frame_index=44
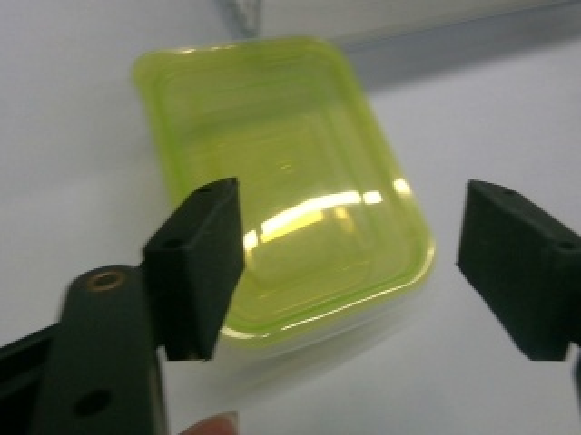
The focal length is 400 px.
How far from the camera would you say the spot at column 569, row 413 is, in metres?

0.207

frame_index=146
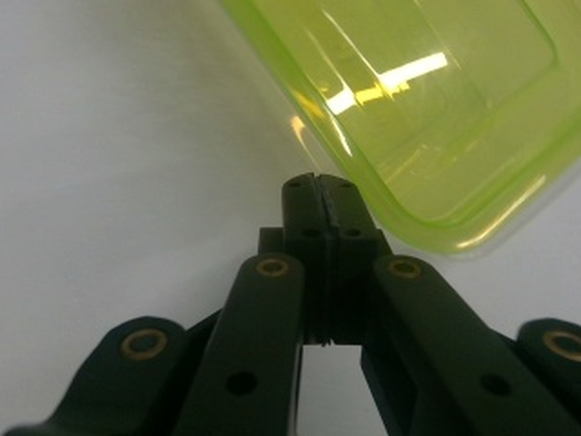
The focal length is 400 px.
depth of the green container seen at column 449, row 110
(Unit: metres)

0.168

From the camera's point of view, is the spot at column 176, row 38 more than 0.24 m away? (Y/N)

N

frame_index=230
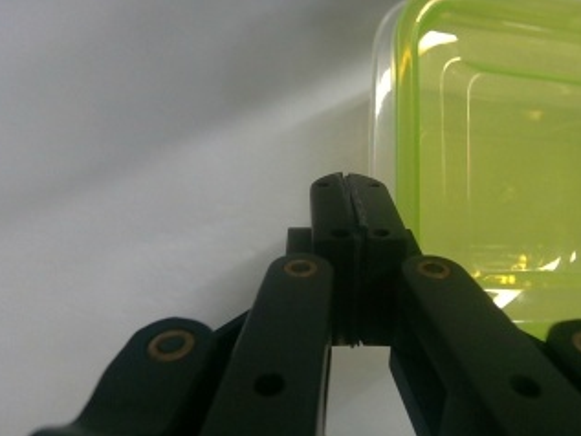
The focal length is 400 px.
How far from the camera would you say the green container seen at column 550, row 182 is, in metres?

0.169

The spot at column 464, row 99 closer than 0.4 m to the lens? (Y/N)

Y

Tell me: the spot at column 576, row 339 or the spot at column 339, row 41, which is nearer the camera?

spot at column 576, row 339

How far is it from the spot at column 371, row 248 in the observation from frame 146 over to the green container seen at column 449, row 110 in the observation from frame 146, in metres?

0.111

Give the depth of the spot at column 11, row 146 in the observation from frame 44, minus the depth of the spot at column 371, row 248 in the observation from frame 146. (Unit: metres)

0.140

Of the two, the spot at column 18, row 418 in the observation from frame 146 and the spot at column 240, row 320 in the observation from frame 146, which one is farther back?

spot at column 18, row 418 in the observation from frame 146

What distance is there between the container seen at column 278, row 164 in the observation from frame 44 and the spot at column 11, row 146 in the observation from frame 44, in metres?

0.142

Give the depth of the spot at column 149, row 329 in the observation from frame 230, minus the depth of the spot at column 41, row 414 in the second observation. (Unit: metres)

-0.053

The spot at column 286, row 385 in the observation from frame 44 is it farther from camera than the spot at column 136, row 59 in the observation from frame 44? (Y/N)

N

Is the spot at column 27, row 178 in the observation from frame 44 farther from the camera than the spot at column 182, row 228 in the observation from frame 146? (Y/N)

Y

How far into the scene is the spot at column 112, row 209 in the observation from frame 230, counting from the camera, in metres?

0.135

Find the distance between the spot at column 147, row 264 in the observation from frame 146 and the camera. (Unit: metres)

0.129

